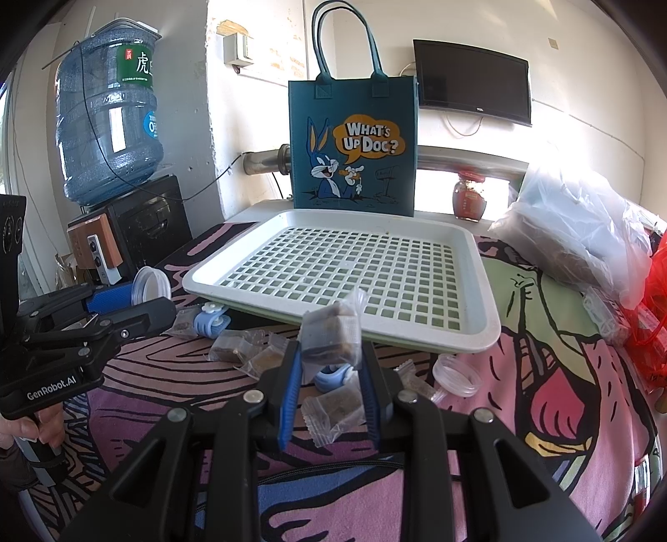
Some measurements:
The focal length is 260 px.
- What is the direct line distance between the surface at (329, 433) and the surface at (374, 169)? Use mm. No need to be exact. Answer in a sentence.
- It's about 461 mm.
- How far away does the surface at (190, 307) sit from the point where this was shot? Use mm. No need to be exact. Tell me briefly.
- 235 mm from the camera.
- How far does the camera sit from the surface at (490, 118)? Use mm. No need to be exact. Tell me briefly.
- Depth: 1090 mm.
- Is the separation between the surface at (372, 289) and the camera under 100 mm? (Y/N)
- N.
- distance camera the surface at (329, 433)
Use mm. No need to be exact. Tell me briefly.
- Looks like 135 mm.
